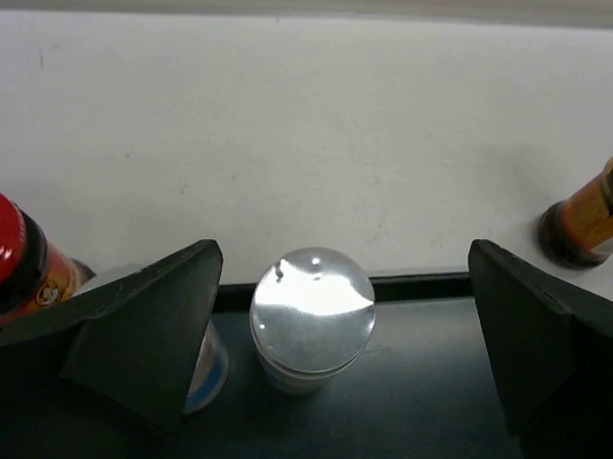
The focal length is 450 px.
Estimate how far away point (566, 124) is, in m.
0.49
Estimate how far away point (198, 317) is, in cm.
13.2
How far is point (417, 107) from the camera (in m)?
0.46
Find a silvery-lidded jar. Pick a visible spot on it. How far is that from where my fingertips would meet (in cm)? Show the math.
Where the fingertips would meet: pixel (342, 250), depth ≈ 14.9 cm
Silvery-lidded jar: pixel (313, 311), depth ≈ 20.1 cm
Ahead = object depth - fingertip depth = 20.1 - 14.9 = 5.2 cm
Right of the fingertips ≈ -1.5 cm
Down from the fingertips ≈ 3.3 cm
Straight-line distance = sqrt(ahead^2 + right^2 + down^2) = sqrt(5.2^2 + (-1.5)^2 + 3.3^2) = 6.3 cm
